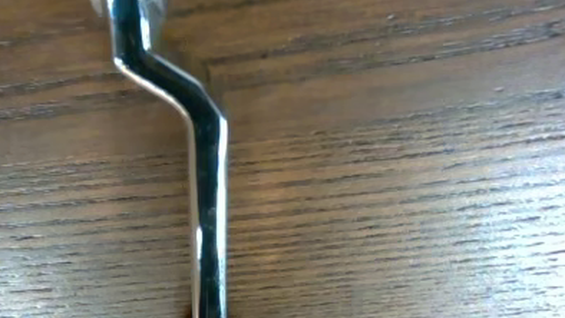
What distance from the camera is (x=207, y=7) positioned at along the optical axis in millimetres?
69

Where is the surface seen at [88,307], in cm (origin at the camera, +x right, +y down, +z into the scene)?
(-3.8, 2.9, 8.5)

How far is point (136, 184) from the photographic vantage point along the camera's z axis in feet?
0.253

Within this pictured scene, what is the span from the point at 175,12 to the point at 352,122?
0.033 metres

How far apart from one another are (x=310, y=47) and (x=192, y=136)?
2.3 cm

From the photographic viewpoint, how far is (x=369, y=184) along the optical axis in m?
0.083

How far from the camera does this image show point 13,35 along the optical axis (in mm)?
66

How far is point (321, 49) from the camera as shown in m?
0.074

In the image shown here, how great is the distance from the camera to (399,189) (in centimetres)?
8.5

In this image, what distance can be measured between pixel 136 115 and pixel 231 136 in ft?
0.051

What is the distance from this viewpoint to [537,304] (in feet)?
0.322

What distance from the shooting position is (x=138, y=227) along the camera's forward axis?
0.080 metres

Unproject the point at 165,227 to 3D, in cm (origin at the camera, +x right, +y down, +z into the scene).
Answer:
(-2.1, 1.2, 8.1)

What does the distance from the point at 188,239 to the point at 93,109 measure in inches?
1.11

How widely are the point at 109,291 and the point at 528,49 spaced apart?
0.269 ft

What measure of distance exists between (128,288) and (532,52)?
0.259ft

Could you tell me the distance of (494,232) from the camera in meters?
0.091

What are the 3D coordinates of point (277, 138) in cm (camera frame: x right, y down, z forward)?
(-0.1, -0.3, 7.8)

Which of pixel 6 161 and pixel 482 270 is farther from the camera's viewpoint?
pixel 482 270
